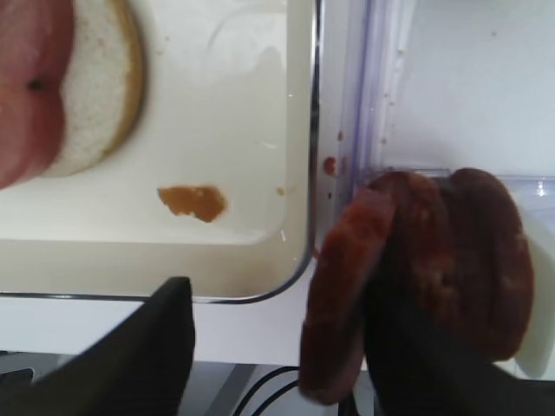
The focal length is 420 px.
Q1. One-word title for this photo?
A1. Food

Q2. How do point 109,147 and the meat patties at 347,295 compare, which is closer to the camera?
A2. The meat patties at 347,295, I think.

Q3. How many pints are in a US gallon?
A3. There are eight pints in a US gallon.

Q4. Estimate the true distance between point 21,269 and the meat patties at 347,295. Answer in cm.
A4. Roughly 14 centimetres in a straight line.

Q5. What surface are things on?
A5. They are on a white surface.

Q6. Find the real distance, not the image one, between point 451,307 and point 109,147. Answer in cm.
A6. I'd say 12 centimetres.

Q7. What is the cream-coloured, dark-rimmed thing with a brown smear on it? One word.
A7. Tray

